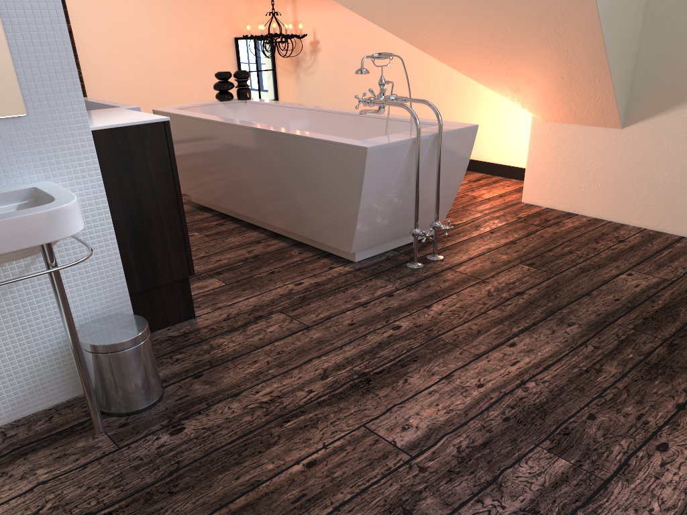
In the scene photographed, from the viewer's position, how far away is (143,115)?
89.2 inches

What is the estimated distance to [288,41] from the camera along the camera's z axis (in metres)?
5.90

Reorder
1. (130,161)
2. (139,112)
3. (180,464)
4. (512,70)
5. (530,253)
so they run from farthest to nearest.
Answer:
(512,70) > (530,253) > (139,112) > (130,161) > (180,464)

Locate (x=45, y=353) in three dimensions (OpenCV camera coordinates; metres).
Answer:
(-0.97, 0.24, 1.93)

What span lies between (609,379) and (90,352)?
173 centimetres

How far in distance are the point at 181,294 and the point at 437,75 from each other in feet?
11.0

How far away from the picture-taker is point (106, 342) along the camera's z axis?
1824 mm

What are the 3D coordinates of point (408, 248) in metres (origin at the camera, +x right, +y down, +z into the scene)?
(0.36, -0.18, 3.30)

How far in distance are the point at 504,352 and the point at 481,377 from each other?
0.67 ft

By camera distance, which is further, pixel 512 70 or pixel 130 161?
pixel 512 70

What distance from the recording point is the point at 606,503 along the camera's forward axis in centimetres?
156

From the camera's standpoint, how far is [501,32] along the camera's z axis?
11.0 ft

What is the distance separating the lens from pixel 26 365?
191 centimetres

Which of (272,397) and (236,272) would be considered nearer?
(272,397)

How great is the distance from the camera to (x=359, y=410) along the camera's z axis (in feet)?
6.39

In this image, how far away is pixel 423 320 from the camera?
2503 mm

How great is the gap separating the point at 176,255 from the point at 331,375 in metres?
0.82

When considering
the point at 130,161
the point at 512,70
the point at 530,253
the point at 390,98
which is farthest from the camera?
the point at 512,70

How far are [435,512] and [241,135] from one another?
2.41 m

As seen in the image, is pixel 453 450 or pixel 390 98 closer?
pixel 453 450

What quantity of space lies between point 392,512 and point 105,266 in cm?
120

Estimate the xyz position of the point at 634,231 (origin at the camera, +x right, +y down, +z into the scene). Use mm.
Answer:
(1691, -288, 3457)

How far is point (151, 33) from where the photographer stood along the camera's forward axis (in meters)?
5.24
